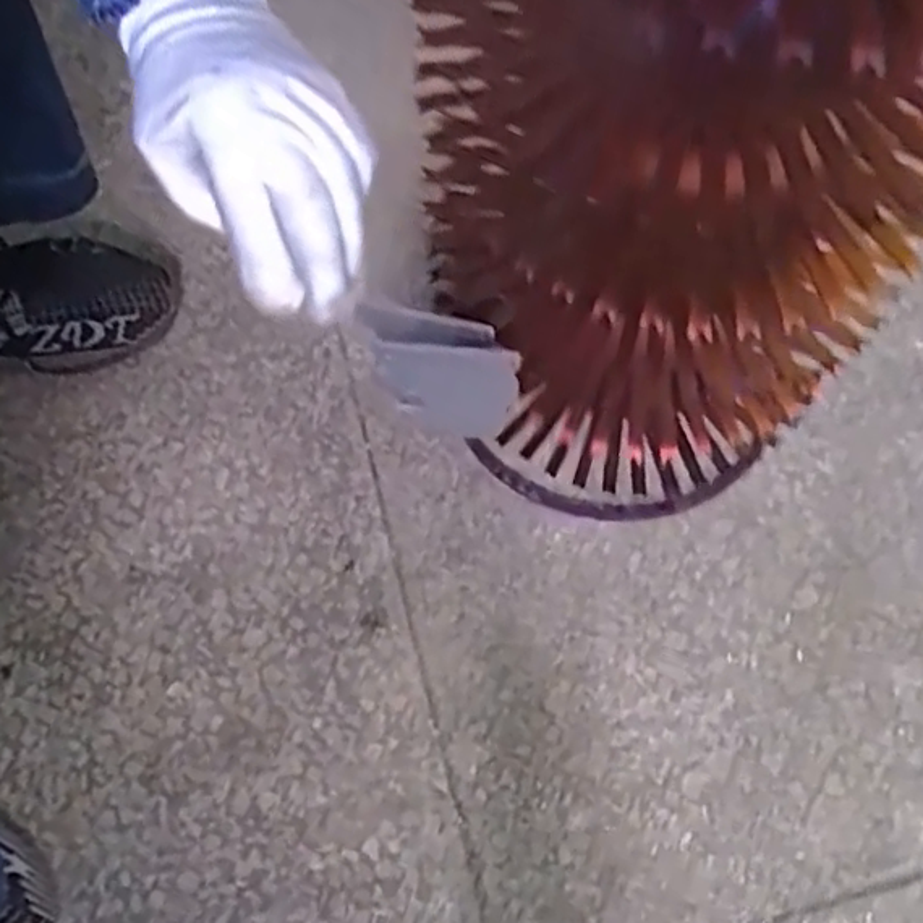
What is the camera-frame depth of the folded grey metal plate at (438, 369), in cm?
48.5
